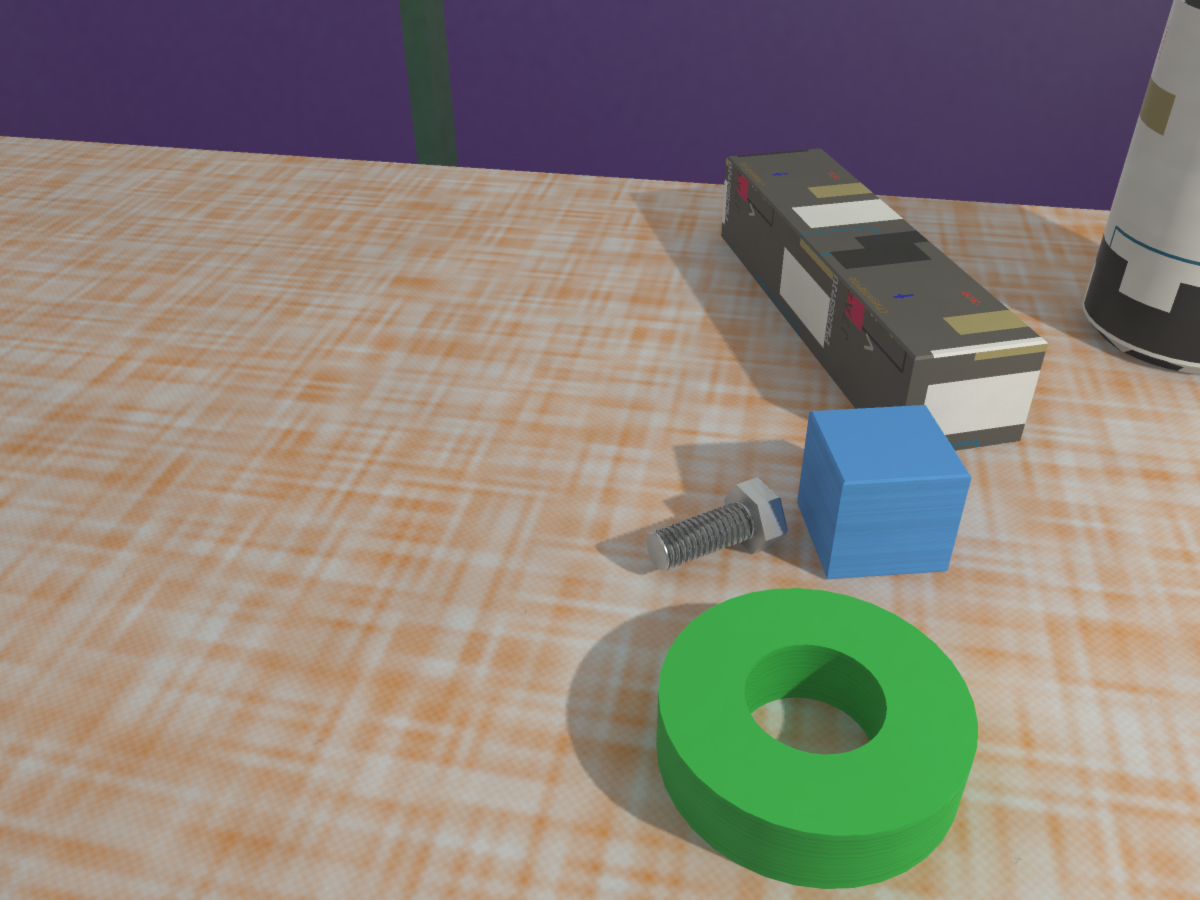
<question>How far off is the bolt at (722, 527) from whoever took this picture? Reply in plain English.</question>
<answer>The distance from the camera to the bolt at (722, 527) is 29.0 centimetres.</answer>
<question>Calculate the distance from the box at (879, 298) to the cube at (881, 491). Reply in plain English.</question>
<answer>The box at (879, 298) and the cube at (881, 491) are 9.8 centimetres apart.</answer>
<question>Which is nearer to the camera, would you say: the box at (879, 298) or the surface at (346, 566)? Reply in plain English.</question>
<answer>The nearer to the camera, of the box at (879, 298) and the surface at (346, 566), is the surface at (346, 566).</answer>
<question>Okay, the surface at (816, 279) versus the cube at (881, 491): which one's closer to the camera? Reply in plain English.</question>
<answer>Comparing how far the surface at (816, 279) and the cube at (881, 491) are from the camera, the nearer is the cube at (881, 491).</answer>
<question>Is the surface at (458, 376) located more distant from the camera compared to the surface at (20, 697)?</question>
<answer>Yes.</answer>
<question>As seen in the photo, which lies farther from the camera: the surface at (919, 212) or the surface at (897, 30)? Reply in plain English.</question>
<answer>Measured from the camera, the farther of the surface at (919, 212) and the surface at (897, 30) is the surface at (897, 30).</answer>
